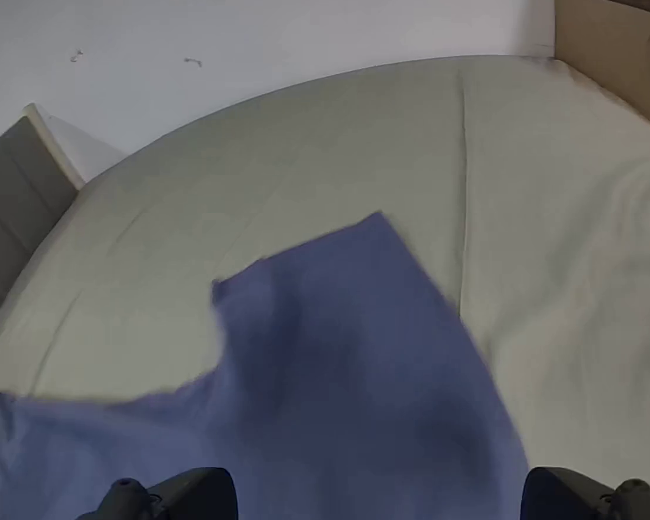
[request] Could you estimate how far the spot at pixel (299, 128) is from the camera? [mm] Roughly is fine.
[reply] Approximately 534 millimetres
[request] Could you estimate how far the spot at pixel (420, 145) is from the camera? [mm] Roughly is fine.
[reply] Approximately 383 millimetres
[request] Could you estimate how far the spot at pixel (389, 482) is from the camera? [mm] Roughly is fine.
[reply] Approximately 145 millimetres
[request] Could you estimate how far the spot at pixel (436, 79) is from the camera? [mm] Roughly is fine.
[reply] Approximately 577 millimetres
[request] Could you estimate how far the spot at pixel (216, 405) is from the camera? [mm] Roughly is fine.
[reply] Approximately 214 millimetres
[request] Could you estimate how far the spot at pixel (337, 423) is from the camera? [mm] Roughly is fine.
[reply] Approximately 179 millimetres
